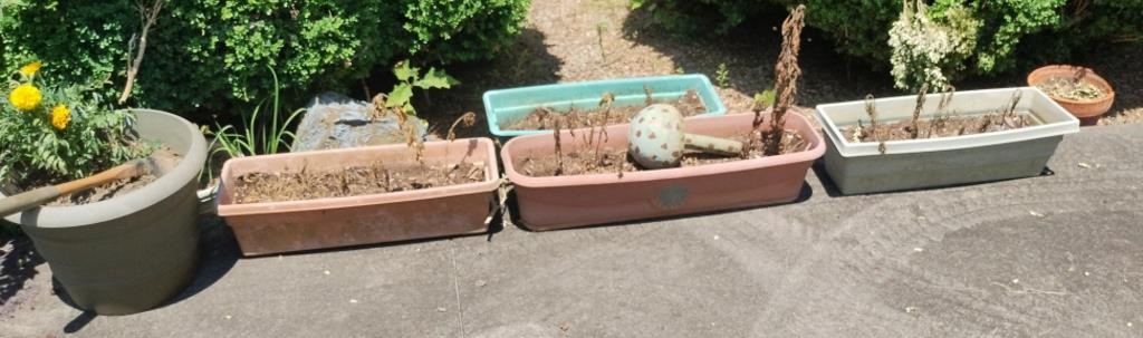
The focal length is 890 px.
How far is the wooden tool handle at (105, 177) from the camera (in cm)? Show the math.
Opposite edges: (58, 191), (145, 163)
Physical span ≈ 36.1 cm
Span in the image = √((145 - 58)² + (191 - 163)²) = 91 px
Depth = focal length · physical span / span in the image = 890 · 36.1 / 91 = 353.1 cm
